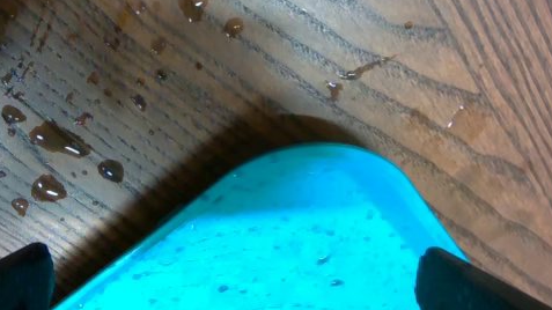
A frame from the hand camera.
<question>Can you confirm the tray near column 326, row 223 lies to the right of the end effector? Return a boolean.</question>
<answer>True</answer>
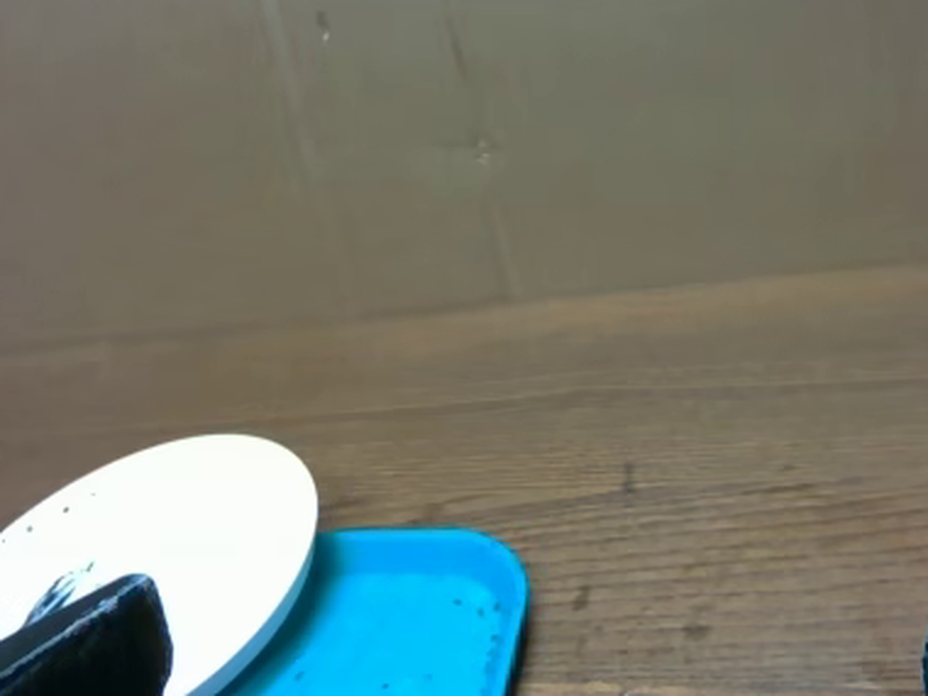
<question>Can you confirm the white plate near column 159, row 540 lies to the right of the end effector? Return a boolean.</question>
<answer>False</answer>
